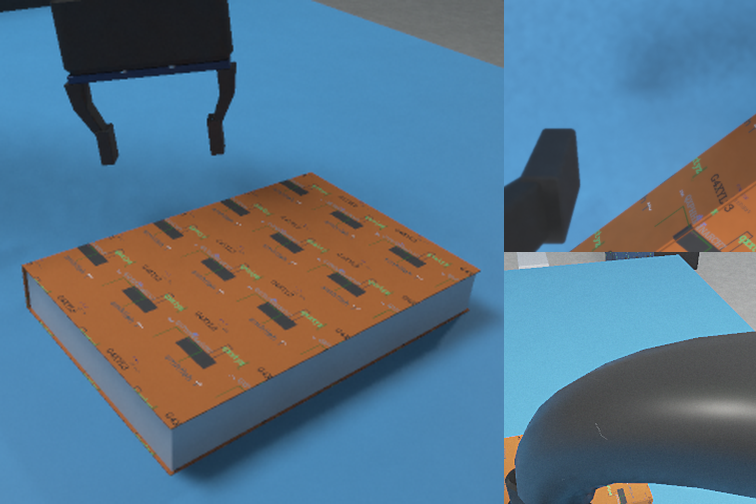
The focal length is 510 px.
Query: farther from camera: pixel [533, 12] or pixel [689, 192]?
Result: That's pixel [689, 192].
Query: How far apart are pixel [729, 98] and pixel [713, 200] in real space, point to point?
Result: Close to 4.2 cm.
Query: Is the camera more than 10 cm away from pixel [729, 98]?
Result: yes
Query: What is the direct line distance between pixel [615, 124] and pixel [693, 148]?
Result: Looks like 3.6 cm.
Query: In three-dimensional space, how far apart are pixel [689, 192] and pixel [533, 12]?
Result: 9.5 cm
